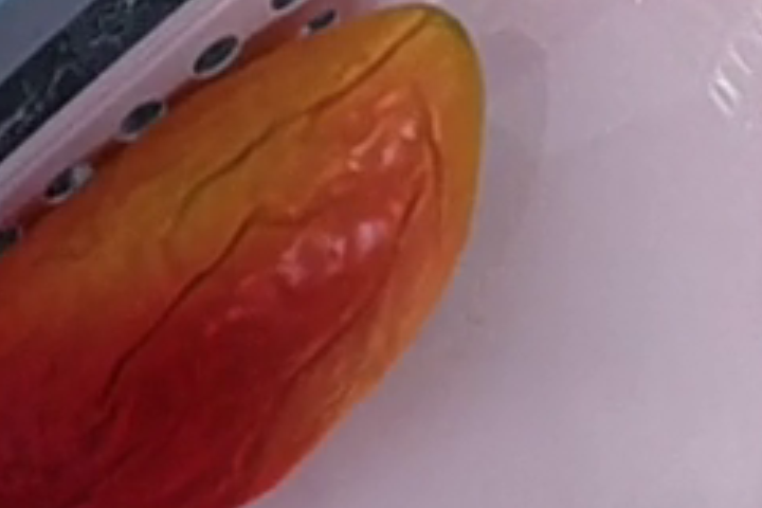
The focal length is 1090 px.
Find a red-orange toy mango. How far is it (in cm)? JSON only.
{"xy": [122, 382], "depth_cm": 13.7}
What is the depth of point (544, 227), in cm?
17.9
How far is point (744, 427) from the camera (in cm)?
16.5
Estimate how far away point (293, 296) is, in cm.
14.1
